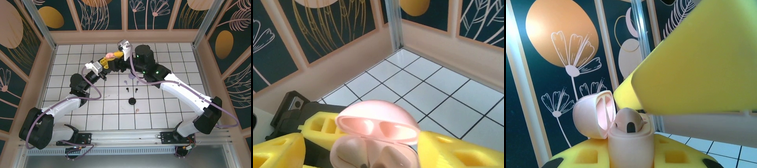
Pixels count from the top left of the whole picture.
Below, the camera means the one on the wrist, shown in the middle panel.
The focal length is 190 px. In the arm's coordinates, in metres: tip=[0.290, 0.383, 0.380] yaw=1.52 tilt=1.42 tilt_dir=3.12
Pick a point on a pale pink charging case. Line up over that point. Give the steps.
Pale pink charging case: pixel (378, 158)
Spot straight below the gripper: (364, 151)
Offset right in the picture ≈ 0.006 m
Offset up in the picture ≈ -0.004 m
Picture right, in the arm's axes = (cos(yaw), sin(yaw)) = (cos(1.52), sin(1.52)) = (0.051, 0.999)
Picture up, in the arm's axes = (-sin(yaw), cos(yaw)) = (-0.999, 0.051)
Move = offset right × picture right + offset up × picture up = 0.006 × (0.051, 0.999) + (-0.004) × (-0.999, 0.051) = (0.004, 0.006) m
New position = tip + move = (0.290, 0.383) + (0.004, 0.006) = (0.294, 0.389) m
Distance to move = √(0.004² + 0.006²) = 0.007 m
Lined up before the move (within 0.02 m)? 0.007 < 0.02, so yes
